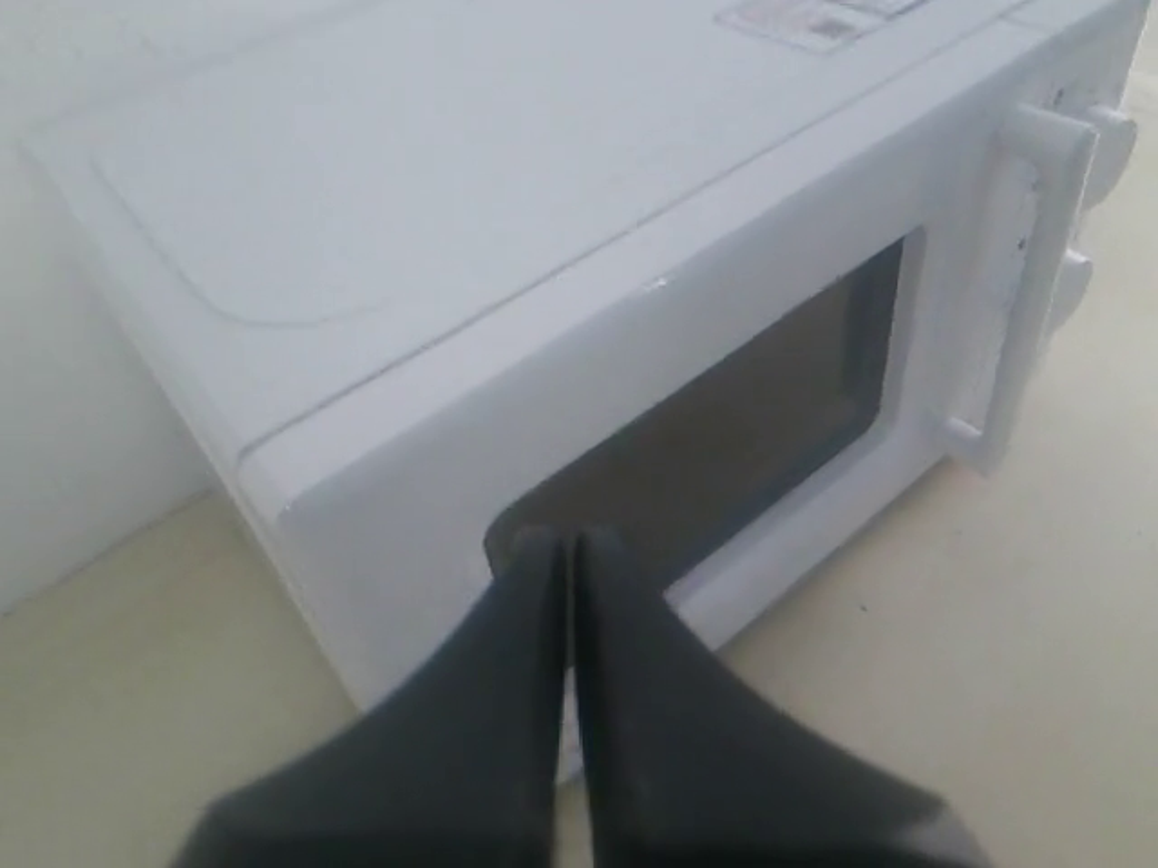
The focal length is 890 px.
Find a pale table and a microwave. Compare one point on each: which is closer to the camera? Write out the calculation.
Pale table: at (1014, 688), depth ~ 44.5 cm
Microwave: at (455, 201), depth ~ 33.9 cm
Comparison: 33.9 < 44.5
Closer to the camera: microwave
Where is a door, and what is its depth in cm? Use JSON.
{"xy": [597, 387], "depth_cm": 29.6}
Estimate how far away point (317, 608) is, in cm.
27.1
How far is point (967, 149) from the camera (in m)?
0.37
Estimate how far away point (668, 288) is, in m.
0.30
